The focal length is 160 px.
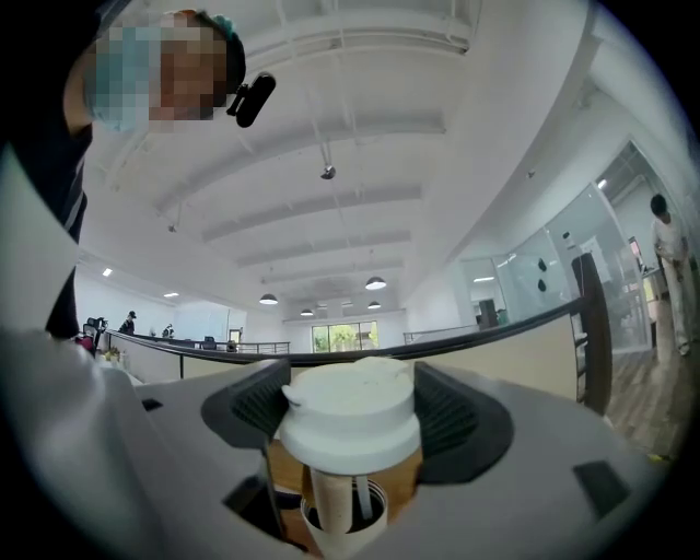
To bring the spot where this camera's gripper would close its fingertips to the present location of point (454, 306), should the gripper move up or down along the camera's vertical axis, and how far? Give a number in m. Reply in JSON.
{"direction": "down", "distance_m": 0.432}

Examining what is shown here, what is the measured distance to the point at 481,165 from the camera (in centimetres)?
130.3

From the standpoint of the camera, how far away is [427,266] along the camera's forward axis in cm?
365.3

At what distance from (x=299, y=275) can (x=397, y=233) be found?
3.42 metres

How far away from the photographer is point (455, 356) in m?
0.44

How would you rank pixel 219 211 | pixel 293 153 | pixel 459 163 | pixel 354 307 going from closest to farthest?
pixel 459 163, pixel 293 153, pixel 219 211, pixel 354 307

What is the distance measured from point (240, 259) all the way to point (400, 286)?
18.844ft

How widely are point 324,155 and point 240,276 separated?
4.79m

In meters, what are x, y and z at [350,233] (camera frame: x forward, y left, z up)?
(4.153, 0.060, 1.240)

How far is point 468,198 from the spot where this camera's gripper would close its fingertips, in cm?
243.8

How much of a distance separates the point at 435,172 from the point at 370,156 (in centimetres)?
116.3

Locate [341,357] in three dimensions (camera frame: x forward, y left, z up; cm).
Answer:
(49.5, 3.5, -24.1)

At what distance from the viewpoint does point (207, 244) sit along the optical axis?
358.9 centimetres

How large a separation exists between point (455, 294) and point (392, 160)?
268.0cm

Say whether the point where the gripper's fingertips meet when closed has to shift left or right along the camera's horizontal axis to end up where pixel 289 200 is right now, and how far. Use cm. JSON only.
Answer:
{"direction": "left", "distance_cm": 128.1}

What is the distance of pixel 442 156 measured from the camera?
79.68 inches

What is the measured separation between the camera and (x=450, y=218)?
2278 mm

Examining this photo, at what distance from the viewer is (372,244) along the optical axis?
14.431 feet

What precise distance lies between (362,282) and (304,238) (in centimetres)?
285.5

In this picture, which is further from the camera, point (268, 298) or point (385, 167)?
point (268, 298)

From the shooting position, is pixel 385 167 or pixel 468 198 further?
pixel 385 167

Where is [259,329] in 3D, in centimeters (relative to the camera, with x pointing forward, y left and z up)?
(551.3, 345.6, -179.7)

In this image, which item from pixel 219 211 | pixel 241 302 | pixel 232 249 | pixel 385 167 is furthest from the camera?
pixel 241 302

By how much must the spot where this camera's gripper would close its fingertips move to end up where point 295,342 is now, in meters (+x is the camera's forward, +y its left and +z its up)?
(6.010, 2.254, -2.388)

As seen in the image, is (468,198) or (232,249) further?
(232,249)

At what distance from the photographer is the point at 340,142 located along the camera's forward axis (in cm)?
200.0

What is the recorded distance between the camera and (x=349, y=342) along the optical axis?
581.2cm
